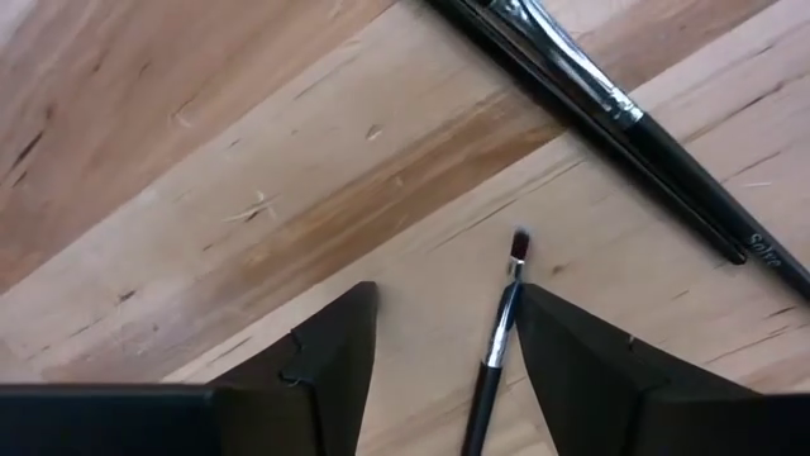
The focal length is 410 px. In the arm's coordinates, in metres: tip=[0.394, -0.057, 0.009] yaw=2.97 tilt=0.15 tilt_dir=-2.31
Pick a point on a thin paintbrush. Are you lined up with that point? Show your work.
Thin paintbrush: pixel (496, 341)
Spot straight below the gripper: (445, 303)
Gap right in the image ≈ 0.014 m
Gap up in the image ≈ -0.010 m
Image right, in the arm's axes = (cos(yaw), sin(yaw)) = (cos(2.97), sin(2.97)) = (-0.985, 0.171)
Image up, in the arm's axes = (-sin(yaw), cos(yaw)) = (-0.171, -0.985)
Move = gap right × image right + gap up × image up = 0.014 × (-0.985, 0.171) + (-0.010) × (-0.171, -0.985) = (-0.012, 0.012) m
New position = tip + move = (0.394, -0.057) + (-0.012, 0.012) = (0.382, -0.045) m
Length of the move = √((-0.012)² + 0.012²) = 0.017 m
Lined up (within 0.02 m)? 0.017 < 0.02, so yes
